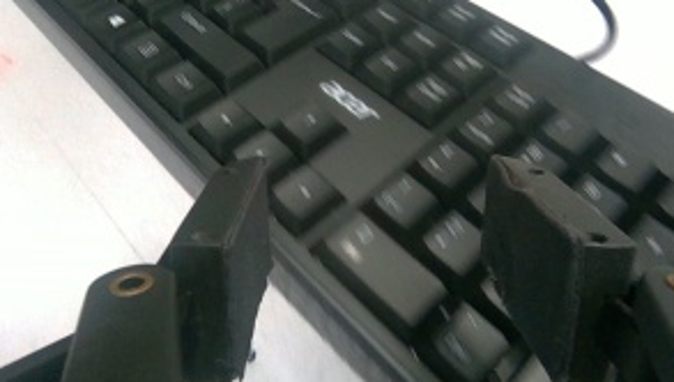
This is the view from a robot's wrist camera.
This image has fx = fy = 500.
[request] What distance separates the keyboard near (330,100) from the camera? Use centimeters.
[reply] That's 17.1 cm.
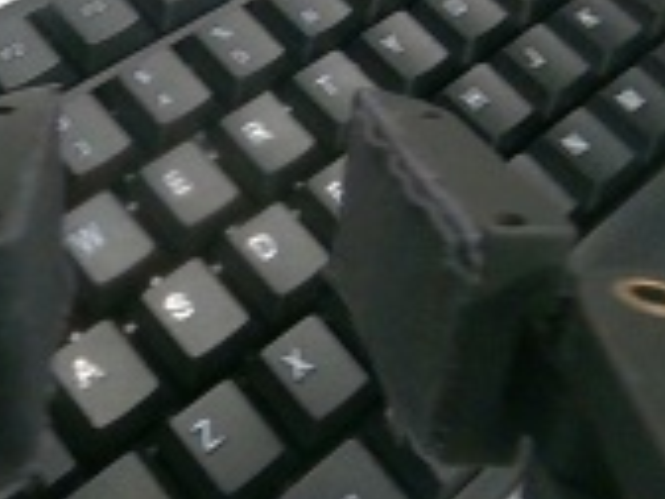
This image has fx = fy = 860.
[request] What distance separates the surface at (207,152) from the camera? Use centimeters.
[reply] That's 15.8 cm.
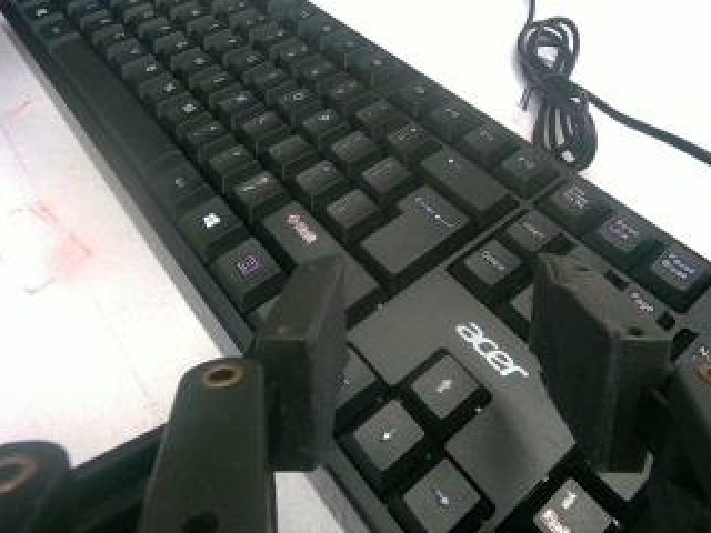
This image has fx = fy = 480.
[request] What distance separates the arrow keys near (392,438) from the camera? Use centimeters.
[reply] That's 11.8 cm.
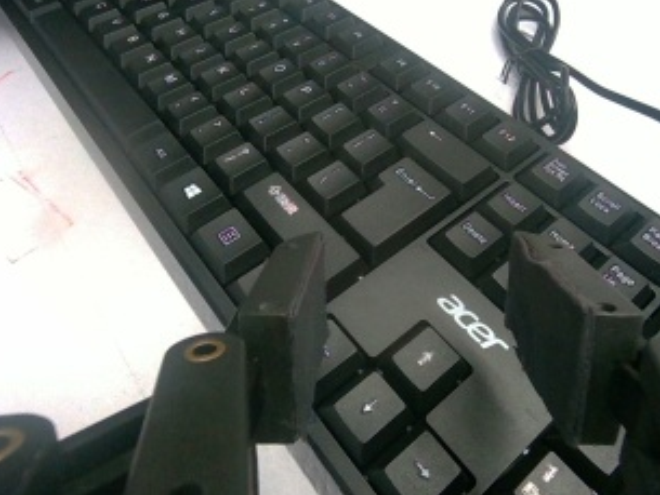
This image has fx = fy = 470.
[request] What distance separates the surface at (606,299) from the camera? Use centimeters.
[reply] That's 6.8 cm.
